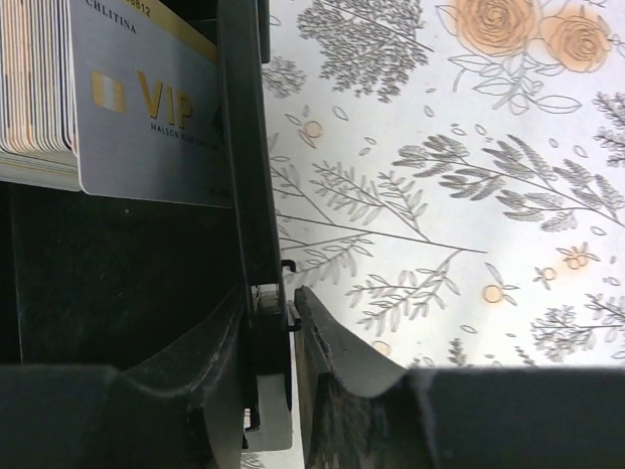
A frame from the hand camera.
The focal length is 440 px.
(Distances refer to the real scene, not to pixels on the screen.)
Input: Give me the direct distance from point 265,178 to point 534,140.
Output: 15.4 centimetres
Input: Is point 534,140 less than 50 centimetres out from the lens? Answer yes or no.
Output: yes
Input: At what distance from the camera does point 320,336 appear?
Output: 9.7 centimetres
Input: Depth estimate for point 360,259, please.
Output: 19.1 centimetres
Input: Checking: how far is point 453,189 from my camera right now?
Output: 19.9 centimetres
